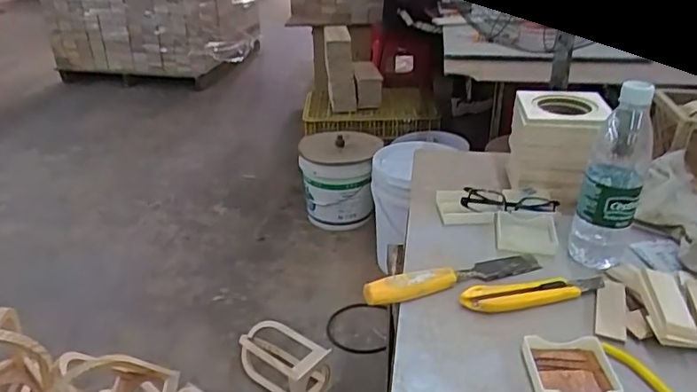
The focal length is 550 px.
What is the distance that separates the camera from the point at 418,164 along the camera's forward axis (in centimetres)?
92.0

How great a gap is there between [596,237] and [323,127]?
1.588m

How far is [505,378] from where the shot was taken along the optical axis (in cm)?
53.0

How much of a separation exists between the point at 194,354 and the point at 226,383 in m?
0.155

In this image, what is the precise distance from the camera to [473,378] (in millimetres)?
532

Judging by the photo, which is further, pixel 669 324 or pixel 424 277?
pixel 424 277

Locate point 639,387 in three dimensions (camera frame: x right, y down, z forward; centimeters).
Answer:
(27.3, 17.9, 51.8)

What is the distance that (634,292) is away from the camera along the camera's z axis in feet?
2.072

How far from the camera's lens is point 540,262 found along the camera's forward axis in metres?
0.684

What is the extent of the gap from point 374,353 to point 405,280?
961 millimetres

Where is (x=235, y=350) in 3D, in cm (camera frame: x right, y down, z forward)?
(-30.5, 41.8, 149.1)

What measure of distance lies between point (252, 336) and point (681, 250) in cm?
109.8

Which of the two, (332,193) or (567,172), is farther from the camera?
(332,193)

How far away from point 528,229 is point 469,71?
0.966 metres

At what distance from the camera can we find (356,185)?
1.911m

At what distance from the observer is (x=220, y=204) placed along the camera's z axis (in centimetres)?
215.2

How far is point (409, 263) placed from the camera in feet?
2.435

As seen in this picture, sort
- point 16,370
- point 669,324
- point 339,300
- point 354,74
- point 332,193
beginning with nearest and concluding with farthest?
1. point 669,324
2. point 16,370
3. point 339,300
4. point 332,193
5. point 354,74

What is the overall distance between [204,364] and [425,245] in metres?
0.934

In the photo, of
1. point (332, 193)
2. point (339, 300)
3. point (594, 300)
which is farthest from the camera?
point (332, 193)

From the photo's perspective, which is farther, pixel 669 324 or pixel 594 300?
pixel 594 300

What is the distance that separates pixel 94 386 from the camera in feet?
4.333

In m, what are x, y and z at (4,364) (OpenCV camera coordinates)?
(-0.626, 0.308, 1.006)
